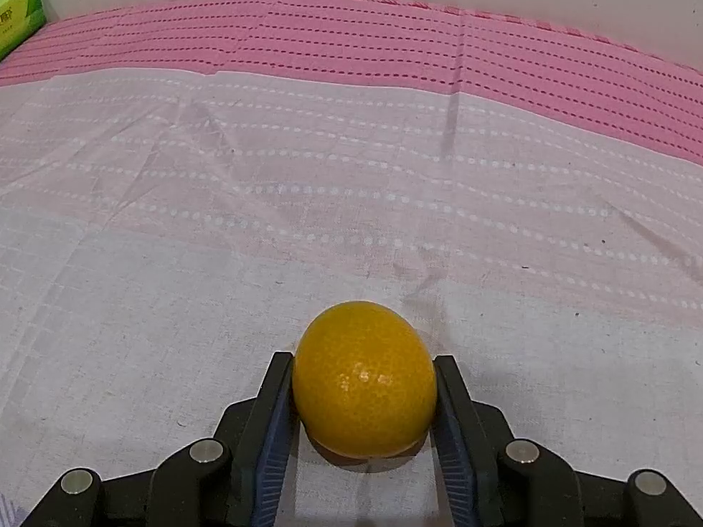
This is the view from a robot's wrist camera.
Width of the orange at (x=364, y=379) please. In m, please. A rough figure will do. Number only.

0.03

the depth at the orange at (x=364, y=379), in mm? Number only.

95

